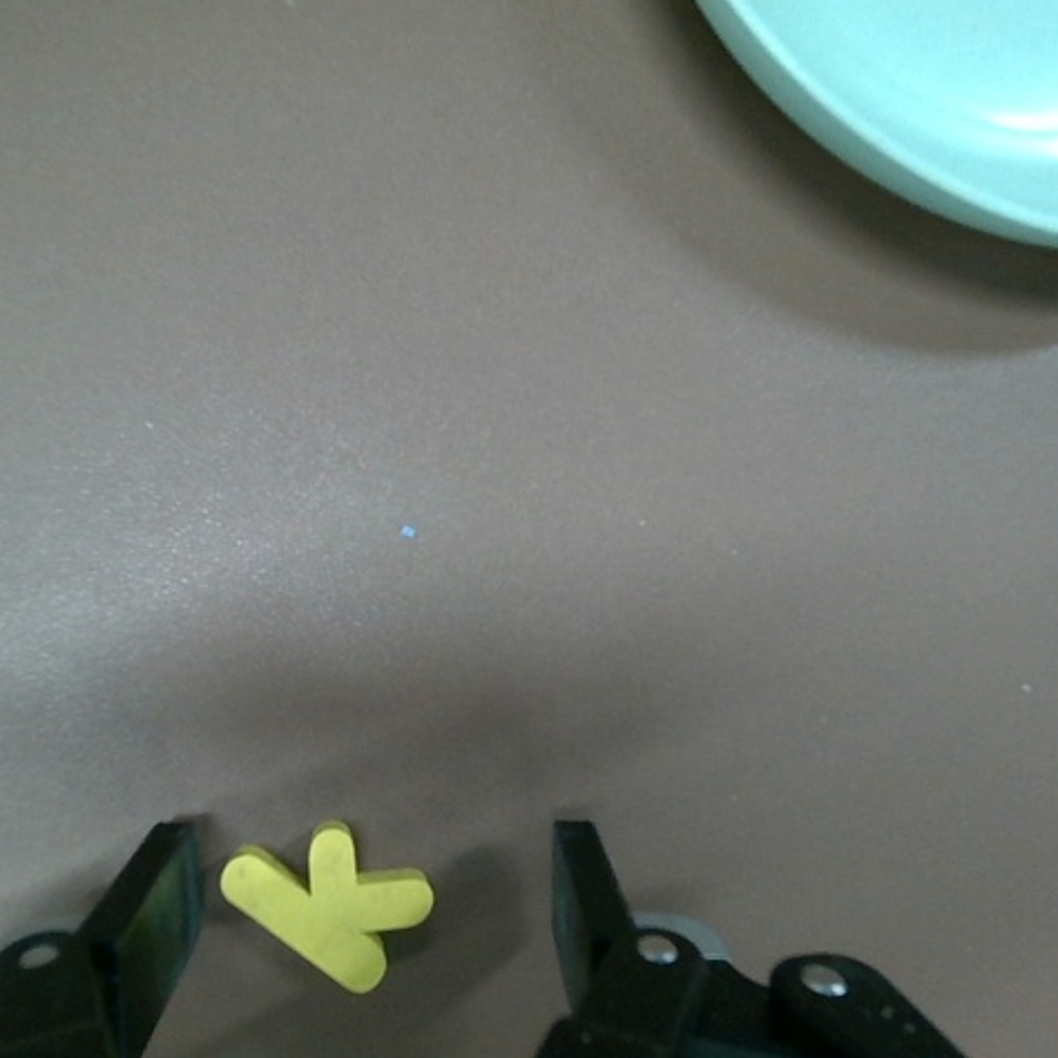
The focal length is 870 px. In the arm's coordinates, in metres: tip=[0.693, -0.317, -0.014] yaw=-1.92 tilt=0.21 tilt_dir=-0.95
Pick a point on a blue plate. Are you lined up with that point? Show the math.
Blue plate: at (980, 99)
Where the gripper would land: (374, 858)
Error right in the image ~ 0.134 m
Error up in the image ~ 0.156 m
Image right, in the arm's axes = (cos(yaw), sin(yaw)) = (cos(-1.92), sin(-1.92)) = (-0.342, -0.940)
Image up, in the arm's axes = (-sin(yaw), cos(yaw)) = (0.940, -0.342)
Move = error right * image right + error up * image up = 0.134 * (-0.342, -0.940) + 0.156 * (0.940, -0.342) = (0.101, -0.179) m
New position = tip + move = (0.693, -0.317) + (0.101, -0.179) = (0.794, -0.496) m
Distance to move = sqrt(0.101**2 + (-0.179)**2) = 0.206 m
Lined up (within 0.02 m)? 0.206 >= 0.02, so no
